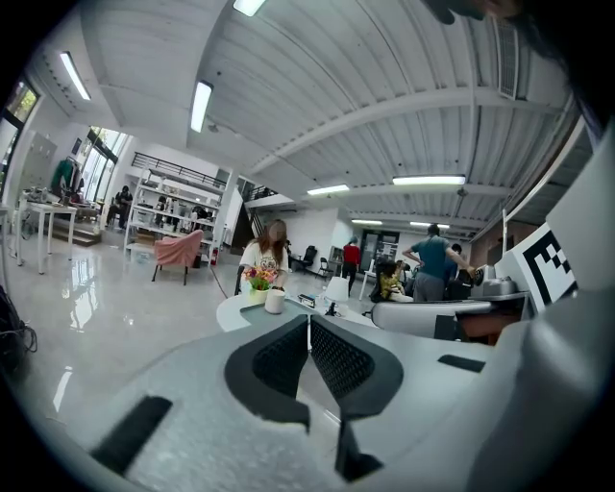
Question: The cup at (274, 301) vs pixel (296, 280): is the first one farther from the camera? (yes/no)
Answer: No

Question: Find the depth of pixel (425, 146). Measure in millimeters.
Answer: 1575 millimeters

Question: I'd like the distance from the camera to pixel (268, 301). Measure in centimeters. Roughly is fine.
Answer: 60 centimeters

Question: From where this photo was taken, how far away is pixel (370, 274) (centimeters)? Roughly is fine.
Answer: 329 centimeters

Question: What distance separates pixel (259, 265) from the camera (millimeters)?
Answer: 1288 millimeters

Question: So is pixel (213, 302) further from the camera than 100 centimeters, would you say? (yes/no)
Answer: Yes

